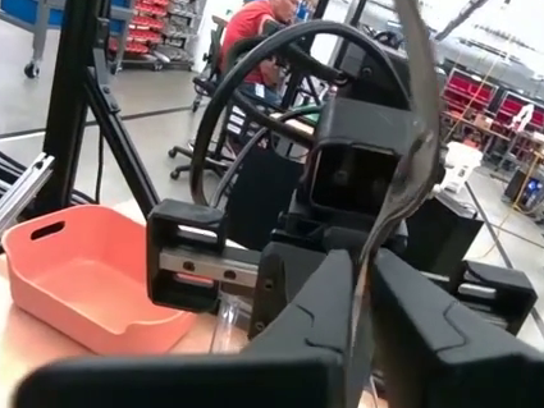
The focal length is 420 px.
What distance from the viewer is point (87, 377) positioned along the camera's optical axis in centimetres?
3.6

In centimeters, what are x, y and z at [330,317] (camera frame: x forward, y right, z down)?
(6.9, 1.0, 1.9)

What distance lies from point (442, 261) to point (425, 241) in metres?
0.172

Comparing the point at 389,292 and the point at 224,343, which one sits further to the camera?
the point at 224,343

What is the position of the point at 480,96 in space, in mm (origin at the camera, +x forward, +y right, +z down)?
(4660, 2467, -1270)

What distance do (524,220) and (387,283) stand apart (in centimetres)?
566.8

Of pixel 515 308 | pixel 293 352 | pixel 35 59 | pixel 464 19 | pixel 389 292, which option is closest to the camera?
pixel 293 352

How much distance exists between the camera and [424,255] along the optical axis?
2695 millimetres

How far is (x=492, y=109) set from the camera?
4.651m

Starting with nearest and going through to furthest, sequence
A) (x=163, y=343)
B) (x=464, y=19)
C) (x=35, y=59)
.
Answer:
(x=163, y=343), (x=35, y=59), (x=464, y=19)

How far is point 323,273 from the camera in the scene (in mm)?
88

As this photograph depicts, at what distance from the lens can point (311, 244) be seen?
196 millimetres

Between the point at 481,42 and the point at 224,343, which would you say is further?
the point at 481,42

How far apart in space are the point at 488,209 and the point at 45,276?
5.091 meters

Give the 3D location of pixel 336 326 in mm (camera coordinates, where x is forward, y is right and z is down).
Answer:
(66, 10, 20)

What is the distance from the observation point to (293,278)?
180 millimetres

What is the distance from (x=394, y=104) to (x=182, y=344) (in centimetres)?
38.4

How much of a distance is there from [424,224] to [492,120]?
2.740 metres

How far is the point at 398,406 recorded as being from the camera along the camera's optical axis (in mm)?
78

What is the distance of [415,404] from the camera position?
0.225ft

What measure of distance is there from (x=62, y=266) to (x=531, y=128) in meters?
5.268

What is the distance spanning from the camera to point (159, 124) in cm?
401.4

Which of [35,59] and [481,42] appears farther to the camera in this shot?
[481,42]
